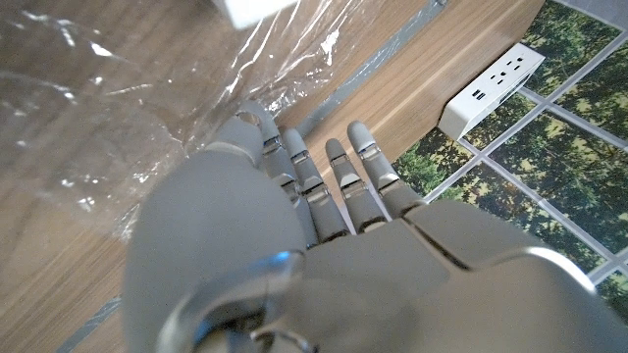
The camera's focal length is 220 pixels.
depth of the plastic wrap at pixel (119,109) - 10.4 centimeters.
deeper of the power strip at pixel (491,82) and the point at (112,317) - The power strip at pixel (491,82).
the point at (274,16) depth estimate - 11.5 centimeters.
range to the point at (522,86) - 38.9 centimeters.
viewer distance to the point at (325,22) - 13.4 centimeters.
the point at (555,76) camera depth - 36.8 centimeters.
